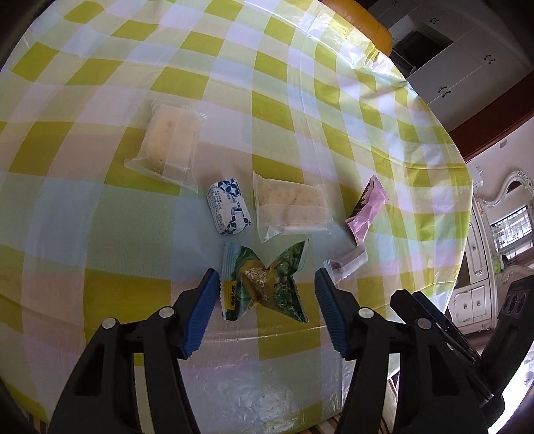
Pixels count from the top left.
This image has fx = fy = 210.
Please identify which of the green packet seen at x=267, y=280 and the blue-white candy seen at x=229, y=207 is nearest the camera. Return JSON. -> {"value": "green packet"}
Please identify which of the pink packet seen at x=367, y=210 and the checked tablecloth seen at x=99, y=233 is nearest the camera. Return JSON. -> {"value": "checked tablecloth"}
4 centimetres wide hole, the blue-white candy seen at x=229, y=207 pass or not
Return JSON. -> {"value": true}
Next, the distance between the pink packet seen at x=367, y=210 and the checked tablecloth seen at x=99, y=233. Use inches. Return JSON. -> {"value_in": 9.3}
